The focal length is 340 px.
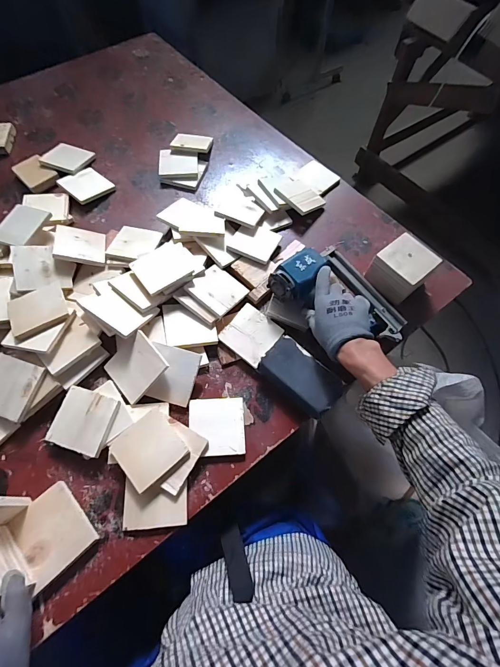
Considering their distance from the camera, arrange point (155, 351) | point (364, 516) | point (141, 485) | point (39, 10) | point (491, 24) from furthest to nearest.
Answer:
point (39, 10) → point (491, 24) → point (364, 516) → point (155, 351) → point (141, 485)

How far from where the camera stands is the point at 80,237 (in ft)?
2.21

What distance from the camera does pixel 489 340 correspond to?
1318 millimetres

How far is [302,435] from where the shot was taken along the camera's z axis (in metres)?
1.00

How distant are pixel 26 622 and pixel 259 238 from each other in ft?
2.16

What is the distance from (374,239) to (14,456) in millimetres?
773

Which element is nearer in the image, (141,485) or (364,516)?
(141,485)

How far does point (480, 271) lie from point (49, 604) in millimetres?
1580

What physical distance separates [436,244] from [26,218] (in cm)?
149.0

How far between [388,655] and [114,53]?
4.480 ft

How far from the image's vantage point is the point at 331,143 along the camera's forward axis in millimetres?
2012

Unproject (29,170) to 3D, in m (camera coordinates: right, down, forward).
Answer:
(-0.484, -0.357, 0.750)

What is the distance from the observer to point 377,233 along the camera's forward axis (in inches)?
29.33

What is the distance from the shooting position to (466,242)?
1.36 metres

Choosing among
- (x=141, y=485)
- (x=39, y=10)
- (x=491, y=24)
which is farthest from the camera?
(x=39, y=10)

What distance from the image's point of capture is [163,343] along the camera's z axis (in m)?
0.59

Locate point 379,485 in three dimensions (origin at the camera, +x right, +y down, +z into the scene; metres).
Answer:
(0.269, 0.317, 0.712)

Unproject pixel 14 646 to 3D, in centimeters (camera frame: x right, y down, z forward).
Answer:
(-24.4, 32.4, 35.4)

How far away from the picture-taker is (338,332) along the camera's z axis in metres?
0.52

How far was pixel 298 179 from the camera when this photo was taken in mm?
795

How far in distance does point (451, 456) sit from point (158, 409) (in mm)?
405

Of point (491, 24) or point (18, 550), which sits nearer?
point (18, 550)
